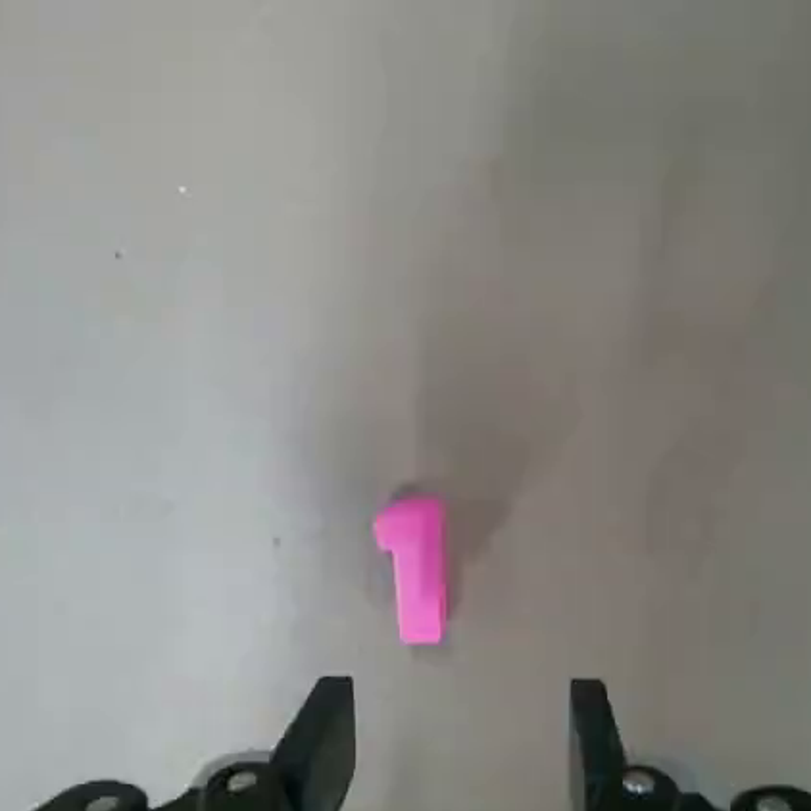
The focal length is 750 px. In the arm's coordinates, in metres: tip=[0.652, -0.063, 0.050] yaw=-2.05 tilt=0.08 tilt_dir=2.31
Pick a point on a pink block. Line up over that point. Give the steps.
Pink block: at (412, 523)
Going straight down, the gripper lands at: (481, 619)
Offset right in the picture: about -0.017 m
Offset up in the picture: about 0.030 m
Picture right, in the arm's axes = (cos(yaw), sin(yaw)) = (cos(-2.05), sin(-2.05)) = (-0.461, -0.887)
Picture up, in the arm's axes = (-sin(yaw), cos(yaw)) = (0.887, -0.461)
Move = offset right * picture right + offset up * picture up = -0.017 * (-0.461, -0.887) + 0.030 * (0.887, -0.461) = (0.034, 0.001) m
New position = tip + move = (0.652, -0.063) + (0.034, 0.001) = (0.686, -0.062) m
Distance to move = sqrt(0.034^2 + 0.001^2) = 0.034 m
Lined up to begin with (within 0.02 m)? 0.034 >= 0.02, so no
